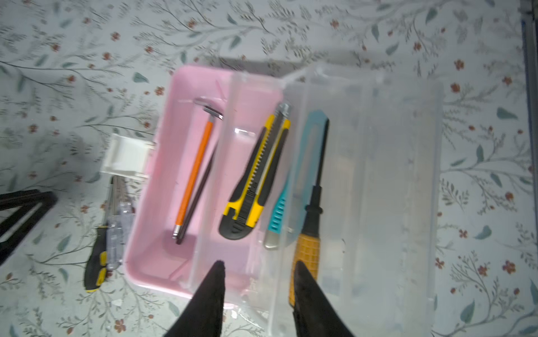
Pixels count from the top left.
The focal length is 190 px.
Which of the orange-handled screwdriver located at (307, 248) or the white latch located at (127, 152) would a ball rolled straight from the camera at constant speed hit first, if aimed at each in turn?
the orange-handled screwdriver
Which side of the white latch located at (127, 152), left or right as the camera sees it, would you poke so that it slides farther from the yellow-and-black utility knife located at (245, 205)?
right
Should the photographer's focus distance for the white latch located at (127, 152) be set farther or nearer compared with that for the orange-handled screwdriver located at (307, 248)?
farther
